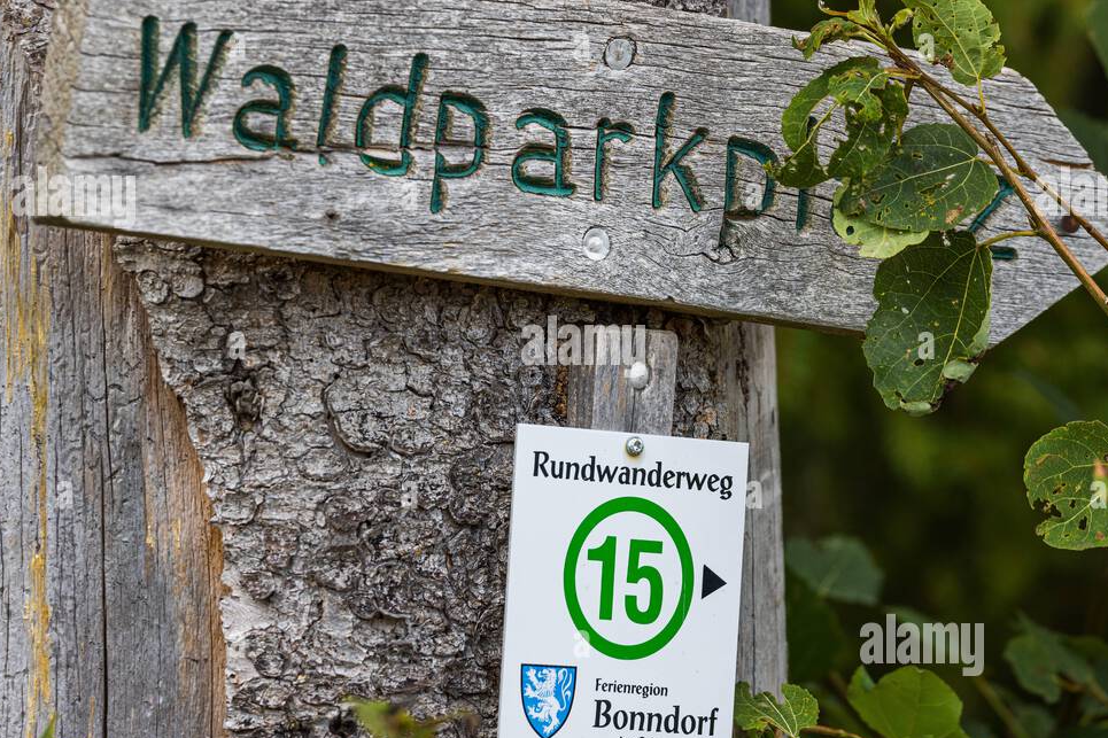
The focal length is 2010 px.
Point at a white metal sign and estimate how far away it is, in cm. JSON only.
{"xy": [622, 604], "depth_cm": 82.9}
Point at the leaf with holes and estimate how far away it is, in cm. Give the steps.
Pixel: (928, 321)
Edge pixels: (898, 408), (958, 233)
Span in pixels = √((958 − 898)² + (408 − 233)²) = 185 px
Physical span ≈ 7.6 cm
Depth = focal length × physical span ÷ span in pixels = 2010 × 7.6 ÷ 185 = 82.6 cm
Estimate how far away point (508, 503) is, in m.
0.830
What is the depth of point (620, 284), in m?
0.825
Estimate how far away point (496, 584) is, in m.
0.828
